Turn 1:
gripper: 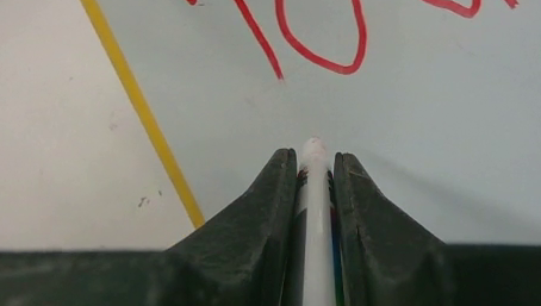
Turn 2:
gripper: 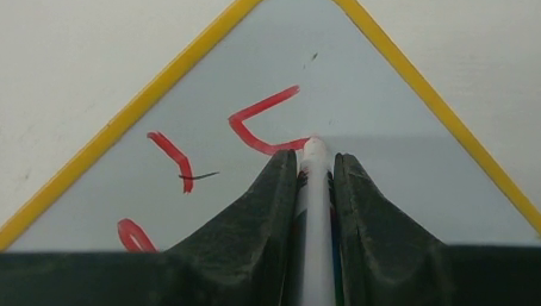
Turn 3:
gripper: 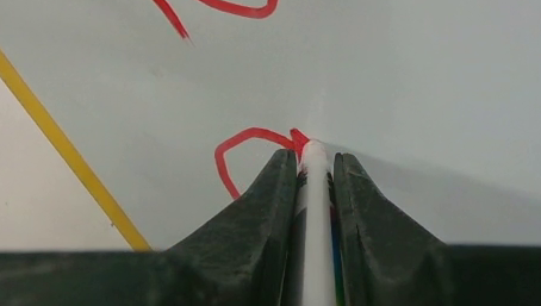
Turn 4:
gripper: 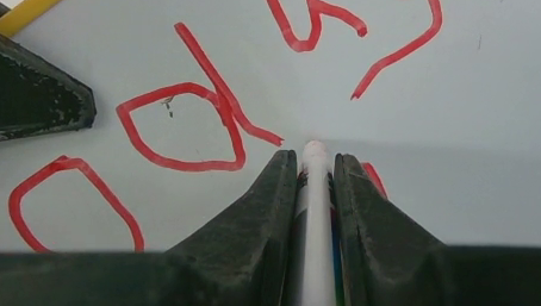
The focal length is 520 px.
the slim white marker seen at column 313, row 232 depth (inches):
4.1
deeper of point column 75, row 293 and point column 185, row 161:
point column 185, row 161
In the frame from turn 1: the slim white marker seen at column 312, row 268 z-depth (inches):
3.6
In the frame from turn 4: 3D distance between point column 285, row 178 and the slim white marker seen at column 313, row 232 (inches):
0.7
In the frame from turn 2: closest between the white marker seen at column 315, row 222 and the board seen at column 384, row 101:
white marker
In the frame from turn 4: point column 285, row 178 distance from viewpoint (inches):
4.7
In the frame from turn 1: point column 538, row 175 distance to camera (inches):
8.2
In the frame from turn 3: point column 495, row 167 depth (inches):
7.0
